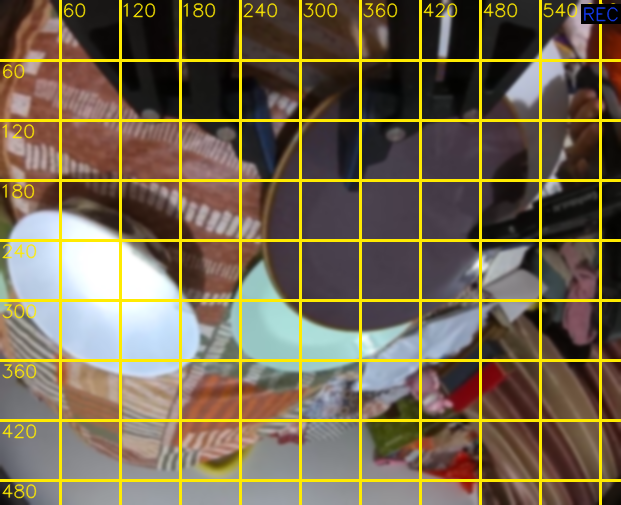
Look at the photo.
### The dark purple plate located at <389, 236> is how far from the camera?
15.9 cm

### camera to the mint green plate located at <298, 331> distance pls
23.4 cm

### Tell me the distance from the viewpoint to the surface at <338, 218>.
13.8 cm

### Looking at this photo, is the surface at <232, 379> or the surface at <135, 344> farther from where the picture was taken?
the surface at <232, 379>

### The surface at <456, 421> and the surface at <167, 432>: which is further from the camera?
the surface at <456, 421>

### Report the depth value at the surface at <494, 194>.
15.0 cm

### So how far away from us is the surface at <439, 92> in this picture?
5.9 cm

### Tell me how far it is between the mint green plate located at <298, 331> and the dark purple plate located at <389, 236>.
13.0 cm

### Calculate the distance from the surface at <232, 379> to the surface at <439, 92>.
33.3 cm

